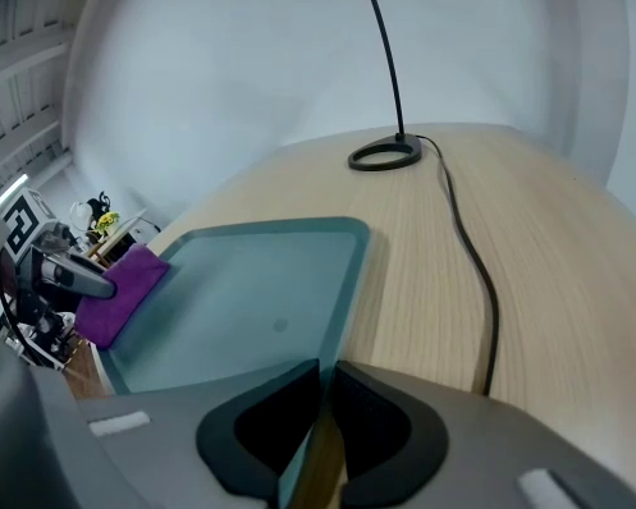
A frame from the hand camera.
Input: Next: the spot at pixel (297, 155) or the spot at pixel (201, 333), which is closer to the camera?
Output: the spot at pixel (201, 333)
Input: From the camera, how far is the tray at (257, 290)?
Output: 16.8 centimeters, roughly.
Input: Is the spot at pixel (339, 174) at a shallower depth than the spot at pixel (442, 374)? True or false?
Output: false
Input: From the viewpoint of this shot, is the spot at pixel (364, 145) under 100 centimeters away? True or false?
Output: true
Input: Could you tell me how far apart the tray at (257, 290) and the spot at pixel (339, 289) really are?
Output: Around 7.5 centimeters, point to point.
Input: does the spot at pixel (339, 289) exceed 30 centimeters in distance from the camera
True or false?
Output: false
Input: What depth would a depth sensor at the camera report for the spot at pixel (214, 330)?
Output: Around 14.7 centimeters.
